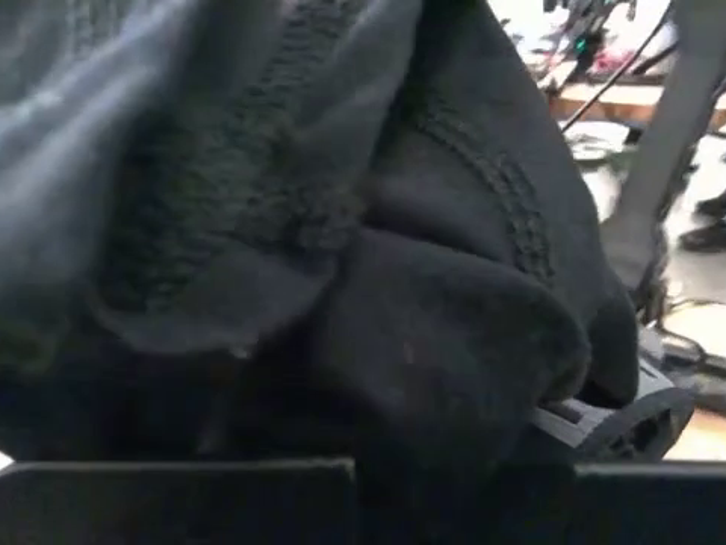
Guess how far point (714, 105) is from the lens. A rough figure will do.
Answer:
439 mm.
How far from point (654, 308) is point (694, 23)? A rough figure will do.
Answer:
257 mm.
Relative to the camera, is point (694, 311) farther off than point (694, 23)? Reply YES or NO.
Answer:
YES.
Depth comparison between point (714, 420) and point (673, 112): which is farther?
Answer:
Point (714, 420).
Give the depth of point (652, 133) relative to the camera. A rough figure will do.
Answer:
456 mm.
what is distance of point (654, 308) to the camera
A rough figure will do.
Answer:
502 mm.
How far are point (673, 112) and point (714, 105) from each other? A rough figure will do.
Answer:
31 mm.
